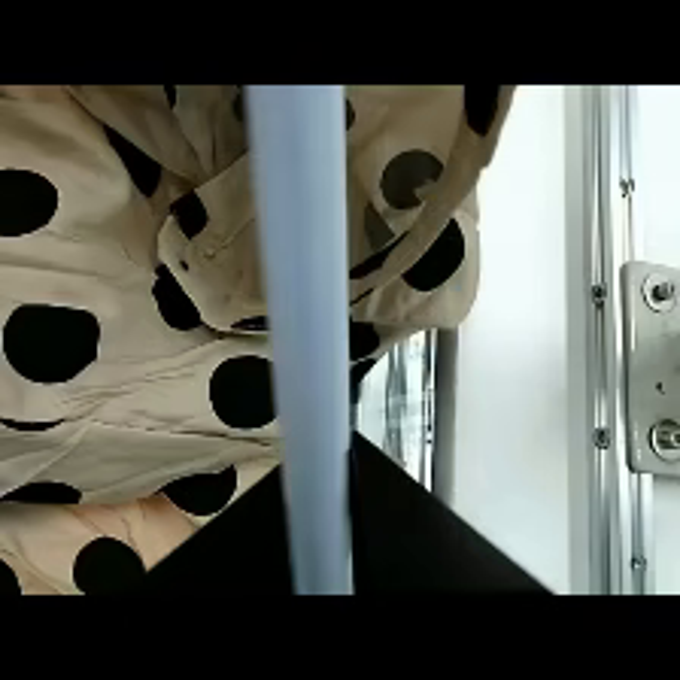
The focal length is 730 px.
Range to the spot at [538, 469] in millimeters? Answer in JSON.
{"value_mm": 322}
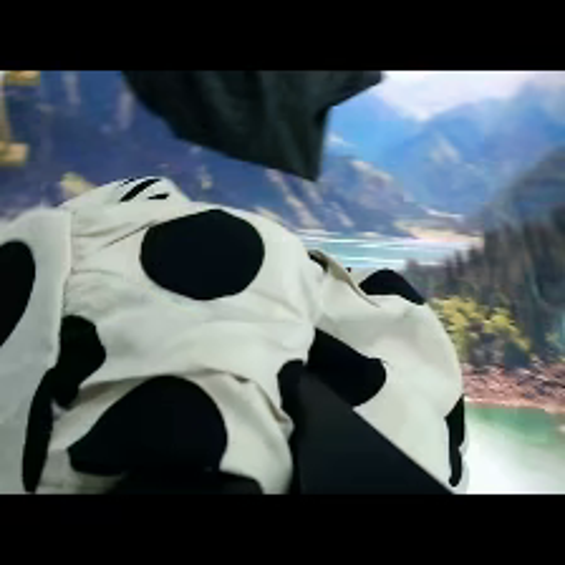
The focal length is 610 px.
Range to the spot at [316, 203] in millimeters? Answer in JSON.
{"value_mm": 681}
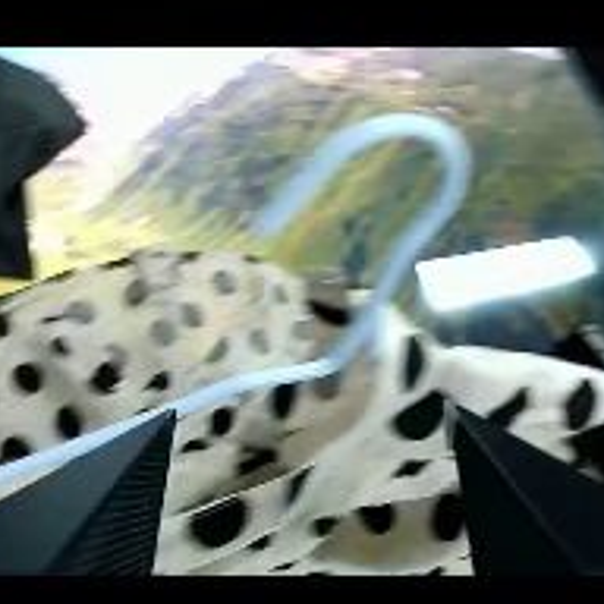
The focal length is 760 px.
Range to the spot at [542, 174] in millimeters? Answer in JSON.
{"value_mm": 1063}
